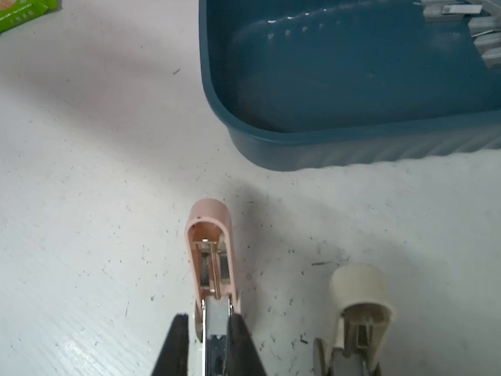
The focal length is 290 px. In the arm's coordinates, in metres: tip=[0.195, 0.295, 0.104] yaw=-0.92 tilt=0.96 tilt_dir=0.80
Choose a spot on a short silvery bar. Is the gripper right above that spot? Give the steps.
Short silvery bar: pixel (216, 309)
Where the gripper would land: (238, 326)
Error right in the picture: about -0.008 m
Error up in the picture: about 0.008 m
Picture right, in the arm's axes = (cos(yaw), sin(yaw)) = (cos(-0.92), sin(-0.92)) = (0.606, -0.796)
Picture up, in the arm's axes = (-sin(yaw), cos(yaw)) = (0.796, 0.606)
Move = error right * picture right + error up * picture up = -0.008 * (0.606, -0.796) + 0.008 * (0.796, 0.606) = (0.002, 0.011) m
Goal = tip + move = (0.195, 0.295) + (0.002, 0.011) = (0.197, 0.306) m
Length of the move = sqrt(0.002^2 + 0.011^2) = 0.011 m
Lined up (within 0.02 m)? 0.011 < 0.02, so yes
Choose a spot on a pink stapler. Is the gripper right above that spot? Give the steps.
Pink stapler: pixel (209, 248)
Where the gripper would land: (238, 326)
Error right in the picture: about -0.007 m
Error up in the picture: about 0.033 m
Picture right, in the arm's axes = (cos(yaw), sin(yaw)) = (cos(-0.92), sin(-0.92)) = (0.606, -0.796)
Picture up, in the arm's axes = (-sin(yaw), cos(yaw)) = (0.796, 0.606)
Move = error right * picture right + error up * picture up = -0.007 * (0.606, -0.796) + 0.033 * (0.796, 0.606) = (0.022, 0.026) m
Goal = tip + move = (0.195, 0.295) + (0.022, 0.026) = (0.217, 0.321) m
Length of the move = sqrt(0.022^2 + 0.026^2) = 0.034 m
Lined up (within 0.02 m)? 0.034 >= 0.02, so no
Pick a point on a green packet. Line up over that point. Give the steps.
Green packet: pixel (23, 2)
Where the gripper would land: (238, 326)
Error right in the picture: about -0.222 m
Error up in the picture: about 0.305 m
Picture right, in the arm's axes = (cos(yaw), sin(yaw)) = (cos(-0.92), sin(-0.92)) = (0.606, -0.796)
Picture up, in the arm's axes = (-sin(yaw), cos(yaw)) = (0.796, 0.606)
Move = error right * picture right + error up * picture up = -0.222 * (0.606, -0.796) + 0.305 * (0.796, 0.606) = (0.108, 0.362) m
Goal = tip + move = (0.195, 0.295) + (0.108, 0.362) = (0.303, 0.657) m
Length of the move = sqrt(0.108^2 + 0.362^2) = 0.378 m
Lined up before moving (within 0.02 m)? 0.378 >= 0.02, so no
